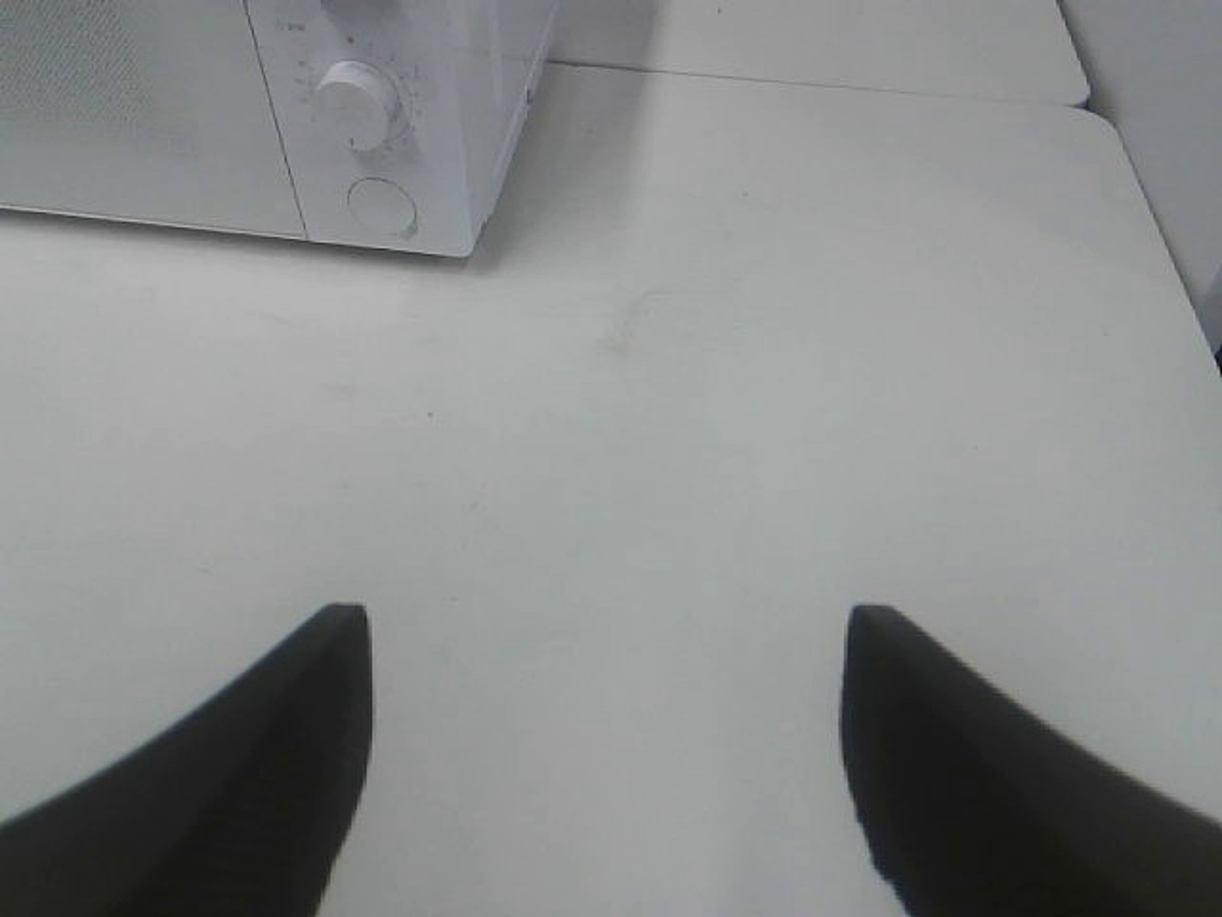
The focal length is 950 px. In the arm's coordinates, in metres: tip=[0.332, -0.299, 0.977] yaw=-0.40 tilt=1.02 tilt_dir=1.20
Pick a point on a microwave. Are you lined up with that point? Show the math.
Microwave: at (247, 115)
Spot straight below the gripper: below the picture
Error right in the picture: about -0.180 m
Error up in the picture: about 0.361 m
Picture right, in the arm's axes = (cos(yaw), sin(yaw)) = (cos(-0.40), sin(-0.40)) = (0.921, -0.389)
Picture up, in the arm's axes = (-sin(yaw), cos(yaw)) = (0.389, 0.921)
Move = error right * picture right + error up * picture up = -0.180 * (0.921, -0.389) + 0.361 * (0.389, 0.921) = (-0.025, 0.403) m
New position = tip + move = (0.332, -0.299) + (-0.025, 0.403) = (0.307, 0.104) m
Distance to move = sqrt((-0.025)^2 + 0.403^2) = 0.404 m
Lined up (within 0.02 m)? 0.404 >= 0.02, so no
